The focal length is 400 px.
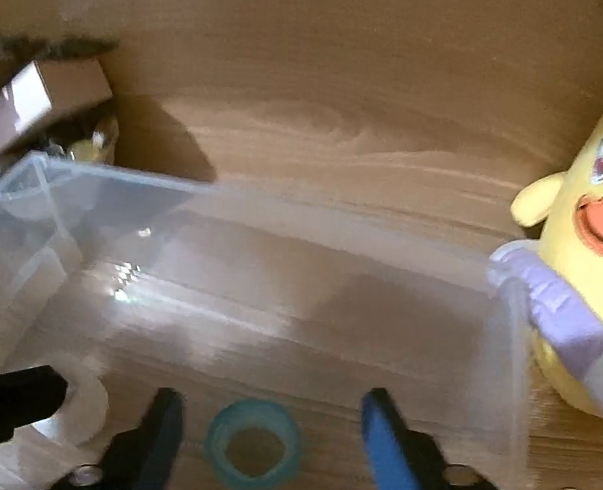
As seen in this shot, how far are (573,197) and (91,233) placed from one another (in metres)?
0.267

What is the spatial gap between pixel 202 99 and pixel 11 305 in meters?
0.182

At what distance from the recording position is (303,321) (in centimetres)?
21.3

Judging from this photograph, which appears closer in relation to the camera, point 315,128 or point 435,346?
point 435,346

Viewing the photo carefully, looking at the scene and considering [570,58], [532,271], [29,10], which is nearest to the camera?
[532,271]

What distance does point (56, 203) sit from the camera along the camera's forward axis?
0.208 metres

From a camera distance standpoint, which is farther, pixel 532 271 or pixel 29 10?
pixel 29 10

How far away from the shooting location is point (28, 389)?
90 mm

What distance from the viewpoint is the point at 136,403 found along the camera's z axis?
6.76 inches

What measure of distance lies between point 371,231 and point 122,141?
0.226 metres

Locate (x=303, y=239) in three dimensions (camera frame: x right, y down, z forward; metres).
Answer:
(0.001, -0.002, 0.177)

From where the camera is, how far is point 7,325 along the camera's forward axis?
18.1cm

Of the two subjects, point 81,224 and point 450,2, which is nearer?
point 450,2

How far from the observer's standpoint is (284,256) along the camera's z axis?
18.7 centimetres

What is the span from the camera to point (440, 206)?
27.9 centimetres

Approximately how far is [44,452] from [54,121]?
0.668 ft

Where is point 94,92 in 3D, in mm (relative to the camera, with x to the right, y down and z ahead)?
(-141, -112, 242)

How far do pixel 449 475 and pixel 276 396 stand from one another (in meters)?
0.120

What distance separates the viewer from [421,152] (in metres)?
0.257

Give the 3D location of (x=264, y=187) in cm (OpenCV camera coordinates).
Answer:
(-2.7, -4.3, 30.0)

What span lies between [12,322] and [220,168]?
0.182 meters

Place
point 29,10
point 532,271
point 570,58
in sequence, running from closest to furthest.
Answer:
1. point 532,271
2. point 570,58
3. point 29,10

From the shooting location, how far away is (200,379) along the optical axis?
7.29 inches
